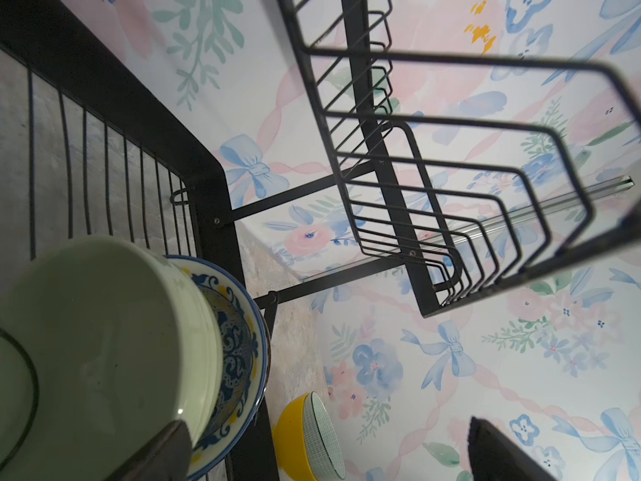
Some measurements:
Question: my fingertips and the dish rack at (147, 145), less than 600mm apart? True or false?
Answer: true

